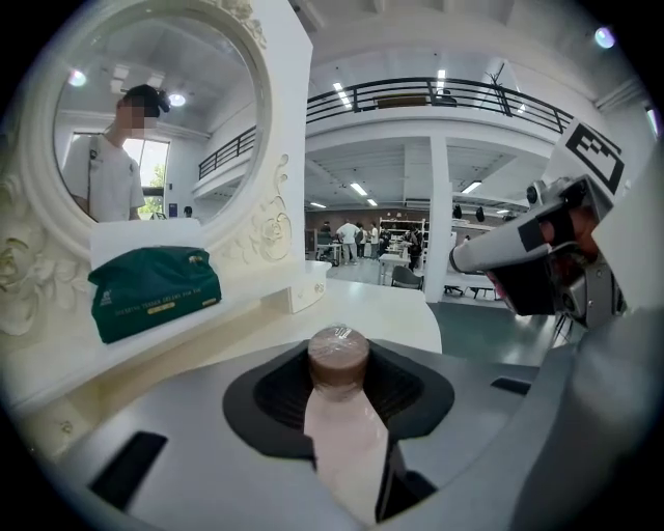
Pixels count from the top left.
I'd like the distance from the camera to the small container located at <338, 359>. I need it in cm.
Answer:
7.8 centimetres.
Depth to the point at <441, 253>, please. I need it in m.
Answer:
1.818 metres.
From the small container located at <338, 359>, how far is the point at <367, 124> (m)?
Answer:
2.723 metres.
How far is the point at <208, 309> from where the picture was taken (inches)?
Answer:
6.7 inches.
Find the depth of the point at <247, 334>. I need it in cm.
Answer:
26.4 centimetres.
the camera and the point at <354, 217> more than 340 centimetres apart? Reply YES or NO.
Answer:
YES.
